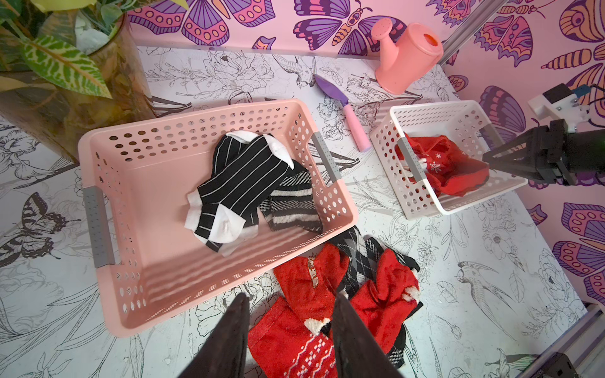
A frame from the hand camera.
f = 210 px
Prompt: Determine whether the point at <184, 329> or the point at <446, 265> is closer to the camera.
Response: the point at <184, 329>

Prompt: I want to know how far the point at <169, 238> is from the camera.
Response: 29.7 cm

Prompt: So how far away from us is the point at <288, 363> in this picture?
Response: 25.4 cm

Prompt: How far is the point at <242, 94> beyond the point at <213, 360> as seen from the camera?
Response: 36.4 cm

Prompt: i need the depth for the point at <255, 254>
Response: 31.9 cm

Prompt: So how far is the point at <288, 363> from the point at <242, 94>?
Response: 41.7 cm

